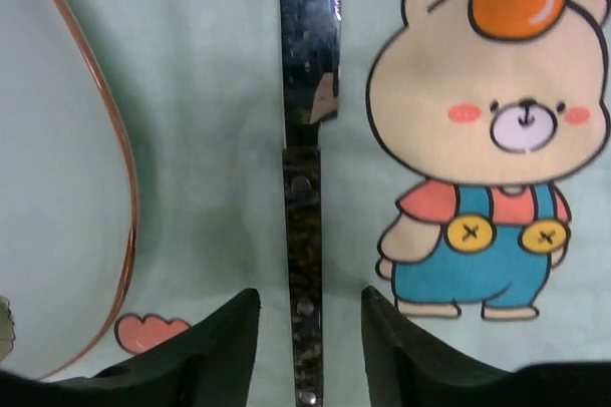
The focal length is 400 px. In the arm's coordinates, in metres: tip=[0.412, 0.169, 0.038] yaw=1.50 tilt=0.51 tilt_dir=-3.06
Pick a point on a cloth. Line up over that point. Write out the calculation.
Cloth: pixel (191, 65)
Spot straight below the gripper: (309, 294)
Error right in the picture ≈ -0.034 m
Error up in the picture ≈ 0.079 m
Picture right, in the arm's axes = (cos(yaw), sin(yaw)) = (cos(1.50), sin(1.50)) = (0.071, 0.997)
Picture up, in the arm's axes = (-sin(yaw), cos(yaw)) = (-0.997, 0.071)
Move = error right · picture right + error up · picture up = -0.034 · (0.071, 0.997) + 0.079 · (-0.997, 0.071) = (-0.081, -0.028) m
Target = tip + move = (0.412, 0.169) + (-0.081, -0.028) = (0.331, 0.141) m
Distance to move = √((-0.081)² + (-0.028)²) = 0.086 m
Lined up before the move (within 0.02 m)? 0.086 ≥ 0.02, so no
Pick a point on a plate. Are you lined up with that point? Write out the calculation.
Plate: pixel (67, 192)
Spot straight below the gripper: (309, 294)
Error right in the picture ≈ -0.086 m
Error up in the picture ≈ 0.039 m
Picture right, in the arm's axes = (cos(yaw), sin(yaw)) = (cos(1.50), sin(1.50)) = (0.071, 0.997)
Picture up, in the arm's axes = (-sin(yaw), cos(yaw)) = (-0.997, 0.071)
Move = error right · picture right + error up · picture up = -0.086 · (0.071, 0.997) + 0.039 · (-0.997, 0.071) = (-0.045, -0.083) m
Target = tip + move = (0.412, 0.169) + (-0.045, -0.083) = (0.367, 0.086) m
Distance to move = √((-0.045)² + (-0.083)²) = 0.094 m
Lined up (within 0.02 m)? 0.094 ≥ 0.02, so no
